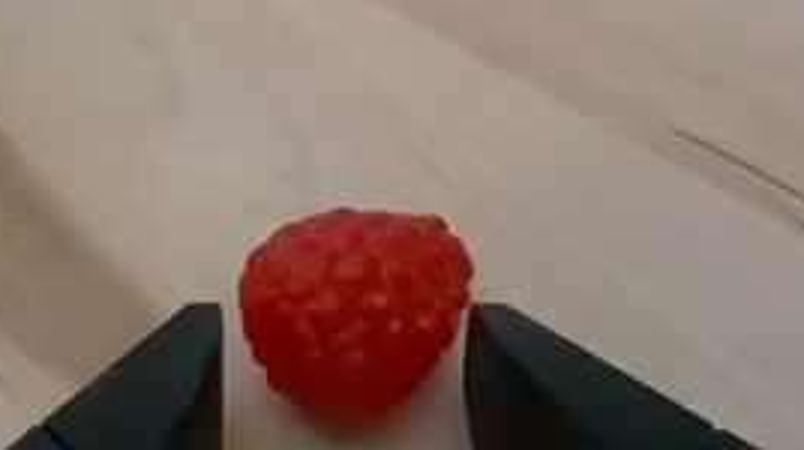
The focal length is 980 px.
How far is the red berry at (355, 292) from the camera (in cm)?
11.0
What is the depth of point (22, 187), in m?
0.140
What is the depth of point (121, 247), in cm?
13.4
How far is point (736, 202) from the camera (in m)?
0.131
